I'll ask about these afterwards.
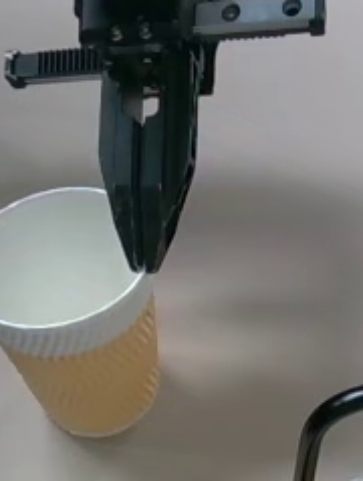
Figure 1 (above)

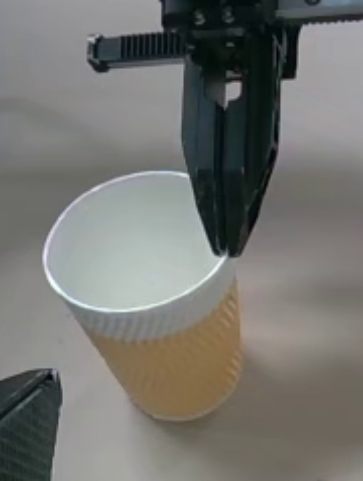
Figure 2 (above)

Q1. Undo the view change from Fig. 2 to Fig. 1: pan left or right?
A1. left

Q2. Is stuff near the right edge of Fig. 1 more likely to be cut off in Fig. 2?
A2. yes

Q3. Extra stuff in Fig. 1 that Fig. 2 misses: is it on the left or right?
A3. right

